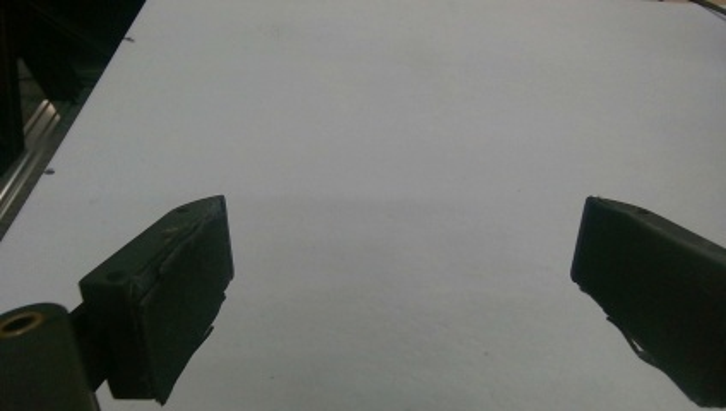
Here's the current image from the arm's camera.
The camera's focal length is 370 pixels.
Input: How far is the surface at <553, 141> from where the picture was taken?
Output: 23.7 cm
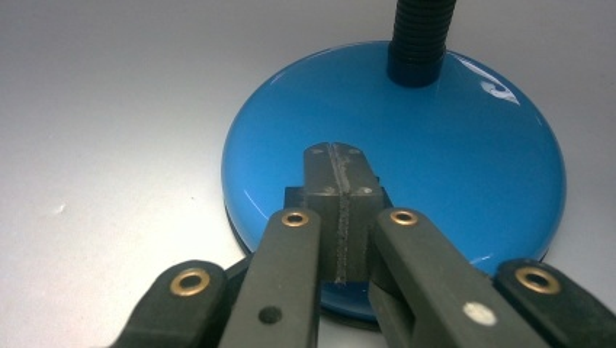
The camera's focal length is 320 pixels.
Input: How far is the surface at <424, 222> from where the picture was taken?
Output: 7.1 cm
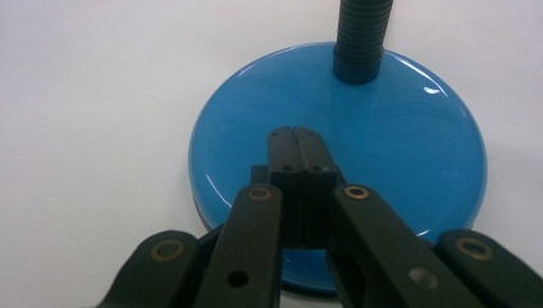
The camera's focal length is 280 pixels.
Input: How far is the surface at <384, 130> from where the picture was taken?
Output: 12.6 cm
